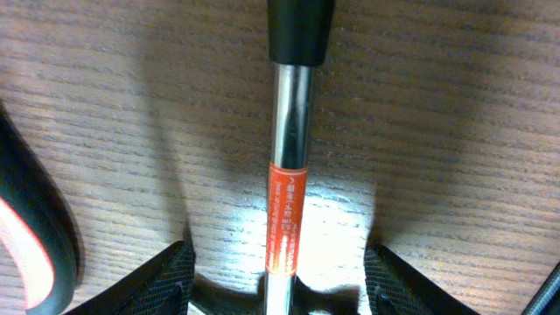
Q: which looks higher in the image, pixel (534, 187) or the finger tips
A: Pixel (534, 187).
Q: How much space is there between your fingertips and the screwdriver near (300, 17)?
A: 73 mm.
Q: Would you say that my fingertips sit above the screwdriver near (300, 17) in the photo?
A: No.
